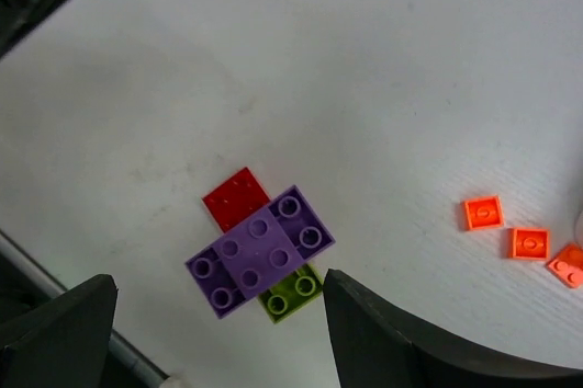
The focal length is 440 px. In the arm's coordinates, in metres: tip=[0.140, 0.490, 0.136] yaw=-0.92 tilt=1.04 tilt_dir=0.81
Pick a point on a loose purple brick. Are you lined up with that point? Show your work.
Loose purple brick: pixel (259, 249)
Going straight down, the gripper lands at: (249, 283)
Offset right in the image ≈ 0.004 m
Offset up in the image ≈ 0.016 m
Image right, in the arm's axes = (cos(yaw), sin(yaw)) = (cos(-0.92), sin(-0.92)) = (0.606, -0.796)
Image up, in the arm's axes = (-sin(yaw), cos(yaw)) = (0.796, 0.606)
Move = offset right × image right + offset up × image up = 0.004 × (0.606, -0.796) + 0.016 × (0.796, 0.606) = (0.015, 0.007) m
Target = tip + move = (0.140, 0.490) + (0.015, 0.007) = (0.155, 0.497) m
Distance to move = √(0.015² + 0.007²) = 0.017 m
Lined up (within 0.02 m)? 0.017 < 0.02, so yes
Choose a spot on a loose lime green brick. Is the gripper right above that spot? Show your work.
Loose lime green brick: pixel (289, 292)
Going straight down, the gripper lands at: (249, 283)
Offset right in the image ≈ 0.013 m
Offset up in the image ≈ -0.004 m
Image right, in the arm's axes = (cos(yaw), sin(yaw)) = (cos(-0.92), sin(-0.92)) = (0.606, -0.796)
Image up, in the arm's axes = (-sin(yaw), cos(yaw)) = (0.796, 0.606)
Move = offset right × image right + offset up × image up = 0.013 × (0.606, -0.796) + (-0.004) × (0.796, 0.606) = (0.005, -0.013) m
Target = tip + move = (0.140, 0.490) + (0.005, -0.013) = (0.145, 0.477) m
Distance to move = √(0.005² + (-0.013)²) = 0.014 m
Lined up (within 0.02 m)? 0.014 < 0.02, so yes
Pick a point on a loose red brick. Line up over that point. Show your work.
Loose red brick: pixel (236, 196)
Going straight down, the gripper lands at: (249, 283)
Offset right in the image ≈ -0.016 m
Offset up in the image ≈ 0.047 m
Image right, in the arm's axes = (cos(yaw), sin(yaw)) = (cos(-0.92), sin(-0.92)) = (0.606, -0.796)
Image up, in the arm's axes = (-sin(yaw), cos(yaw)) = (0.796, 0.606)
Move = offset right × image right + offset up × image up = -0.016 × (0.606, -0.796) + 0.047 × (0.796, 0.606) = (0.028, 0.041) m
Target = tip + move = (0.140, 0.490) + (0.028, 0.041) = (0.168, 0.531) m
Distance to move = √(0.028² + 0.041²) = 0.050 m
Lined up before the move (within 0.02 m)? 0.050 ≥ 0.02, so no
